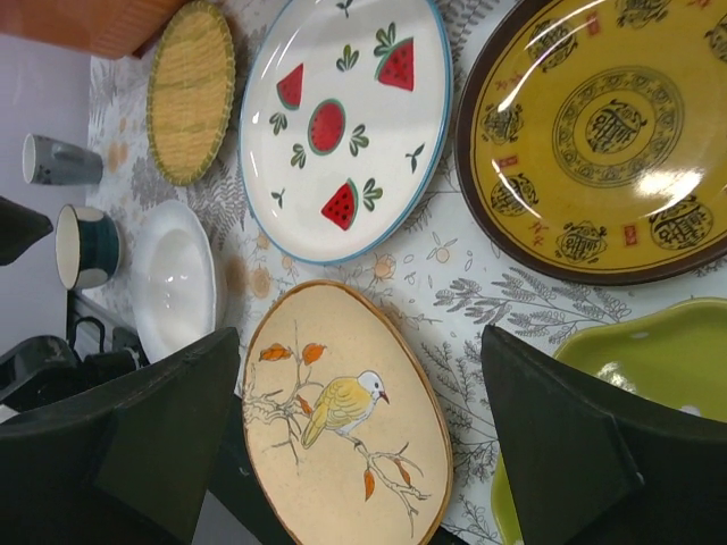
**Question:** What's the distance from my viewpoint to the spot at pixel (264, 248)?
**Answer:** approximately 40 centimeters

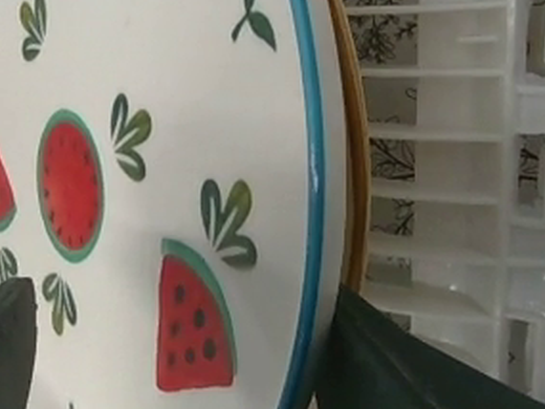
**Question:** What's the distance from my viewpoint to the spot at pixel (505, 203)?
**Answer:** approximately 18 centimeters

